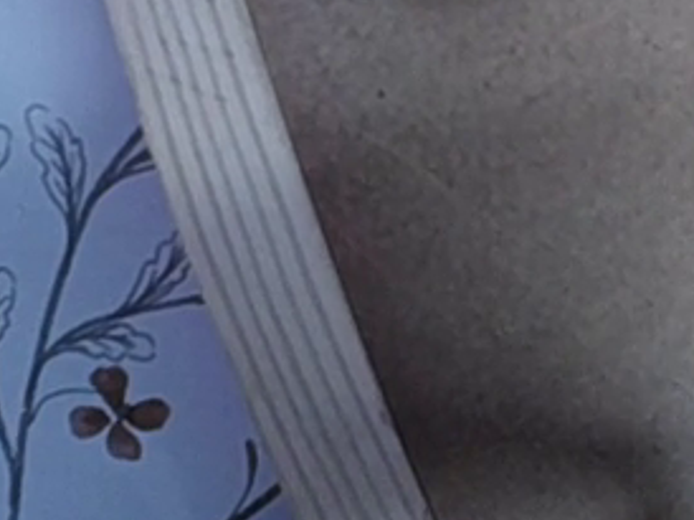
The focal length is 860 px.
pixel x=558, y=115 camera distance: 10.2 cm
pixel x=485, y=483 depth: 10.5 cm
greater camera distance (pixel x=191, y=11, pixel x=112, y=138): pixel x=112, y=138
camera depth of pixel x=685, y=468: 10.7 cm
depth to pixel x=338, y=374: 8.9 cm
